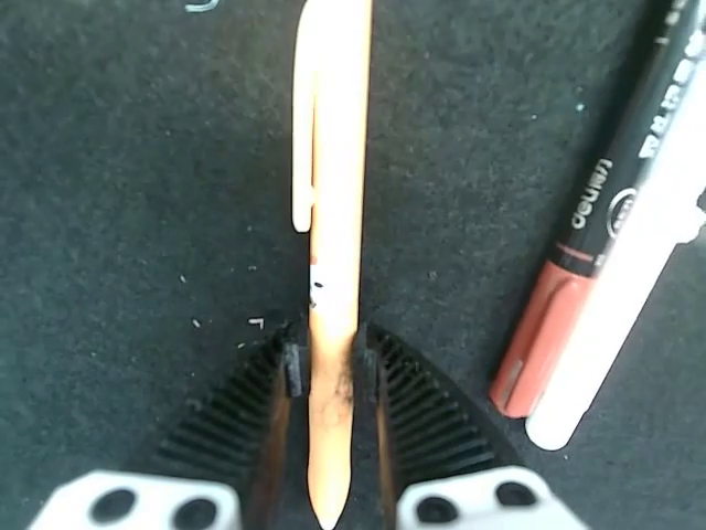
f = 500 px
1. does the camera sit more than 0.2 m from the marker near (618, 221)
no
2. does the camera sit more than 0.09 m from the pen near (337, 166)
yes
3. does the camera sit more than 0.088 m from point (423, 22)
yes
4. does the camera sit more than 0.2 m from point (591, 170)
no
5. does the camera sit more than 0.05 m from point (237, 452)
yes
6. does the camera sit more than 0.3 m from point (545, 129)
no
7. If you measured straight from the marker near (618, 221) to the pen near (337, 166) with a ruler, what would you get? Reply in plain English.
Taking depth into account, the marker near (618, 221) and the pen near (337, 166) are 0.072 m apart.
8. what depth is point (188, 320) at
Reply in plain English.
From the lens, point (188, 320) is about 0.152 m away.
